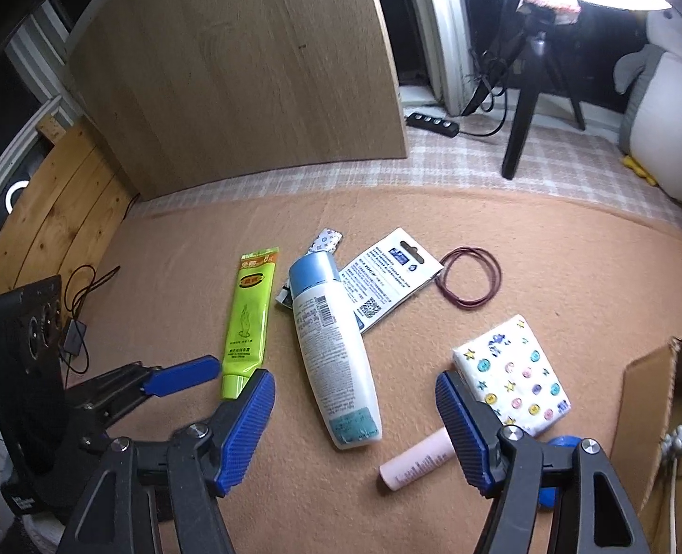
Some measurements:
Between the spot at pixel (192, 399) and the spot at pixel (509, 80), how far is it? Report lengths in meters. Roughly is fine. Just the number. 0.47
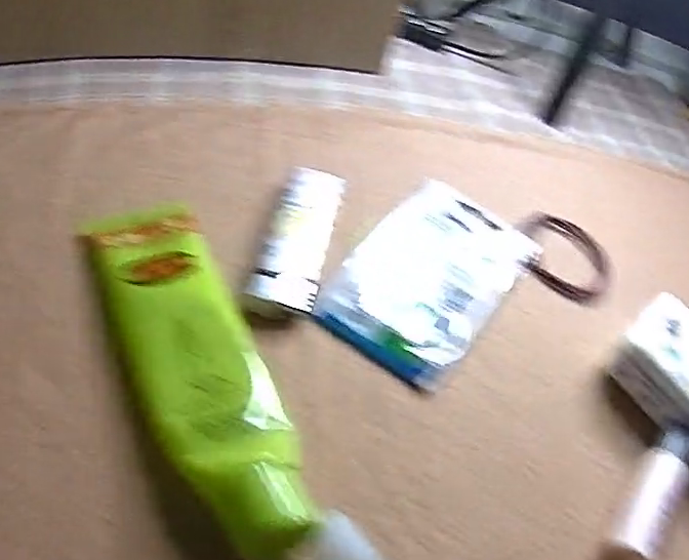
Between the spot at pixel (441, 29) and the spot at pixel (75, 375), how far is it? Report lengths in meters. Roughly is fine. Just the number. 0.35
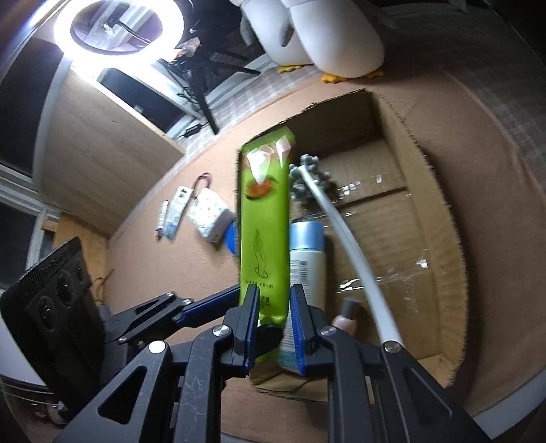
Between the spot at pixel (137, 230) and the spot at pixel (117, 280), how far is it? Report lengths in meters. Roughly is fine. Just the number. 0.21
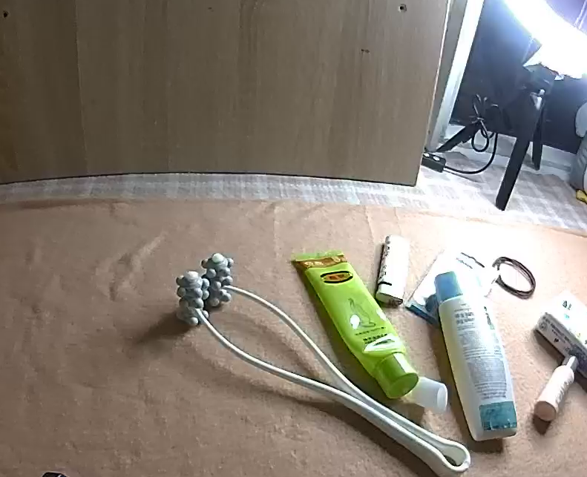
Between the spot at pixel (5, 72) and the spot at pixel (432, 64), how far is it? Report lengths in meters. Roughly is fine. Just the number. 0.46
